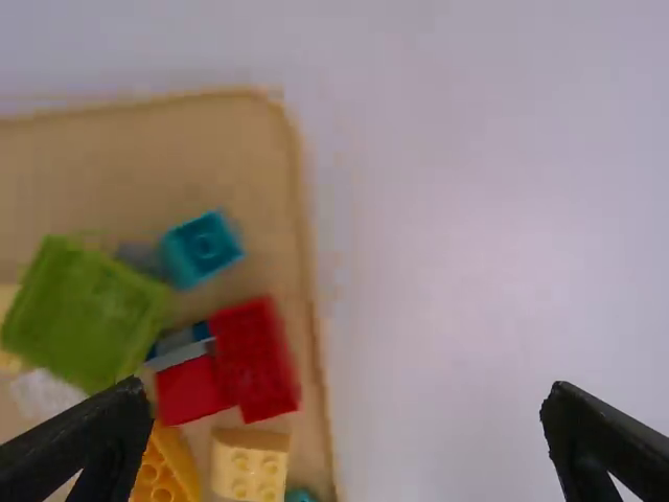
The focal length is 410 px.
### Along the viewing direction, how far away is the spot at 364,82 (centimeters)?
22.8 centimeters

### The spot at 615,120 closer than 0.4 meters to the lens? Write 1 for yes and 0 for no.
1

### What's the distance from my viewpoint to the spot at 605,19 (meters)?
0.222 meters

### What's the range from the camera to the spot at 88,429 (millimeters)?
73 millimeters

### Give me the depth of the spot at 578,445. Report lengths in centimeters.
8.2 centimeters

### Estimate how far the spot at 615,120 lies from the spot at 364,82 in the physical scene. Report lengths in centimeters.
14.3 centimeters

